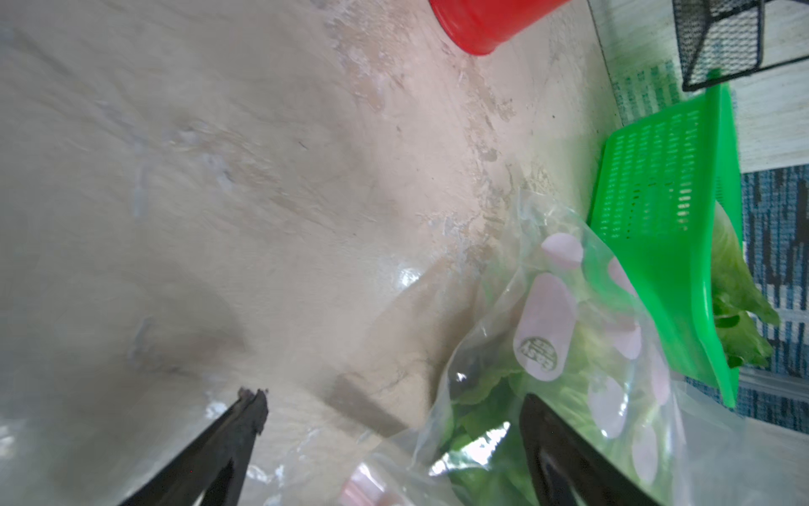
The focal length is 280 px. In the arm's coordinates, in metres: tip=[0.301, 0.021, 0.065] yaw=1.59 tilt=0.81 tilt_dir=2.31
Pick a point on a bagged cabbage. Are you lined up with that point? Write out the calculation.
Bagged cabbage: pixel (563, 340)
Spot straight below the gripper: (328, 363)
Gap right in the picture ≈ 0.117 m
Gap up in the picture ≈ 0.002 m
Picture right, in the arm's axes = (cos(yaw), sin(yaw)) = (cos(1.59), sin(1.59)) = (-0.019, 1.000)
Picture up, in the arm's axes = (-sin(yaw), cos(yaw)) = (-1.000, -0.019)
Move = gap right * picture right + gap up * picture up = 0.117 * (-0.019, 1.000) + 0.002 * (-1.000, -0.019) = (-0.004, 0.117) m
New position = tip + move = (0.301, 0.021) + (-0.004, 0.117) = (0.297, 0.138) m
Length of the move = sqrt((-0.004)^2 + 0.117^2) = 0.117 m
Lined up (within 0.02 m)? 0.117 >= 0.02, so no
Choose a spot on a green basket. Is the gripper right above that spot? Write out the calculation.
Green basket: pixel (670, 165)
Spot straight below the gripper: (328, 363)
Gap right in the picture ≈ 0.307 m
Gap up in the picture ≈ 0.124 m
Picture right, in the arm's axes = (cos(yaw), sin(yaw)) = (cos(1.59), sin(1.59)) = (-0.019, 1.000)
Picture up, in the arm's axes = (-sin(yaw), cos(yaw)) = (-1.000, -0.019)
Move = gap right * picture right + gap up * picture up = 0.307 * (-0.019, 1.000) + 0.124 * (-1.000, -0.019) = (-0.130, 0.305) m
New position = tip + move = (0.301, 0.021) + (-0.130, 0.305) = (0.171, 0.326) m
Length of the move = sqrt((-0.130)^2 + 0.305^2) = 0.332 m
Lined up (within 0.02 m)? 0.332 >= 0.02, so no
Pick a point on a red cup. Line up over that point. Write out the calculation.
Red cup: pixel (481, 23)
Spot straight below the gripper: (328, 363)
Gap right in the picture ≈ 0.088 m
Gap up in the picture ≈ 0.179 m
Picture right, in the arm's axes = (cos(yaw), sin(yaw)) = (cos(1.59), sin(1.59)) = (-0.019, 1.000)
Picture up, in the arm's axes = (-sin(yaw), cos(yaw)) = (-1.000, -0.019)
Move = gap right * picture right + gap up * picture up = 0.088 * (-0.019, 1.000) + 0.179 * (-1.000, -0.019) = (-0.181, 0.085) m
New position = tip + move = (0.301, 0.021) + (-0.181, 0.085) = (0.120, 0.106) m
Length of the move = sqrt((-0.181)^2 + 0.085^2) = 0.200 m
Lined up to begin with (within 0.02 m)? 0.200 >= 0.02, so no
